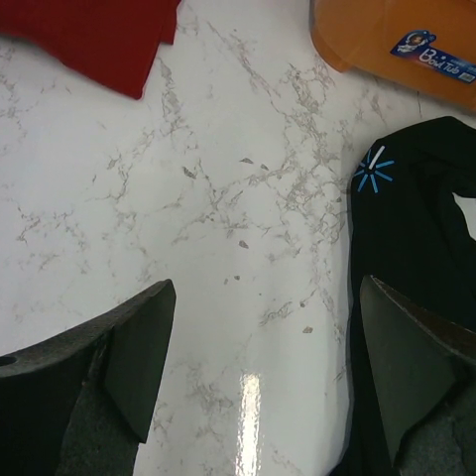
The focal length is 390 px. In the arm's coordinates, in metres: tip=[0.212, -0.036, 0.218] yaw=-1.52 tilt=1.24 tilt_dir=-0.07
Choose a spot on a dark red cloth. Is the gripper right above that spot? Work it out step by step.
Dark red cloth: pixel (104, 39)
Going straight down, the gripper lands at: (185, 337)
Offset right in the picture ≈ -0.100 m
Offset up in the picture ≈ 0.266 m
Picture right, in the arm's axes = (cos(yaw), sin(yaw)) = (cos(-1.52), sin(-1.52)) = (0.051, -0.999)
Picture up, in the arm's axes = (-sin(yaw), cos(yaw)) = (0.999, 0.051)
Move = offset right × picture right + offset up × picture up = -0.100 × (0.051, -0.999) + 0.266 × (0.999, 0.051) = (0.261, 0.113) m
Target = tip + move = (0.212, -0.036) + (0.261, 0.113) = (0.473, 0.077) m
Distance to move = √(0.261² + 0.113²) = 0.284 m
Lined up (within 0.02 m)? 0.284 ≥ 0.02, so no
